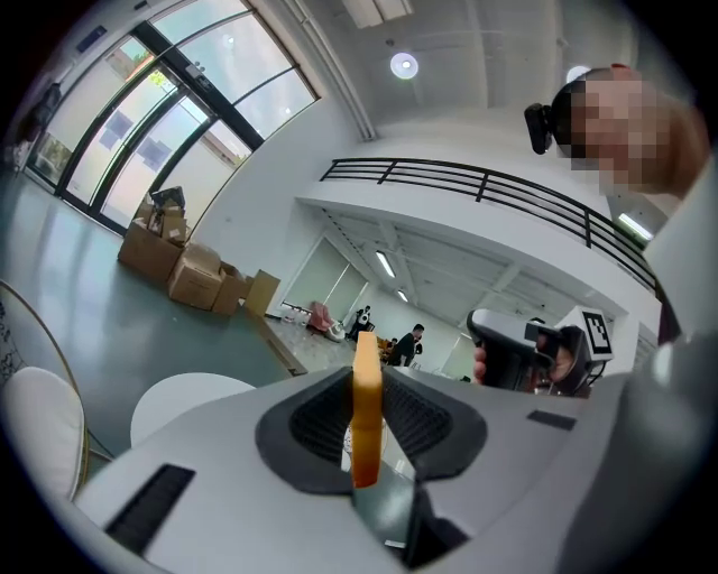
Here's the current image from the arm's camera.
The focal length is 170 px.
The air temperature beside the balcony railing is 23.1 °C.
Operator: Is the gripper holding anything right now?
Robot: Yes, it is holding a thin, upright orange-yellow object between its black jaws.
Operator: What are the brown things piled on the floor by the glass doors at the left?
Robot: They are cardboard boxes.
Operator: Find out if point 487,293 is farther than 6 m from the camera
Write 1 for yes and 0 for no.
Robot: 0
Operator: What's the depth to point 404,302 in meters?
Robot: ~7.01 m
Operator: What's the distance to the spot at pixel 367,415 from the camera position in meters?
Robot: ~0.12 m
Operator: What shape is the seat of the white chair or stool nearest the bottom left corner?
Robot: Rounded
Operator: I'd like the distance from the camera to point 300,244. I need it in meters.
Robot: ~3.76 m
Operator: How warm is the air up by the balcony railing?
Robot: The air by the balcony railing is 23.1 °C.
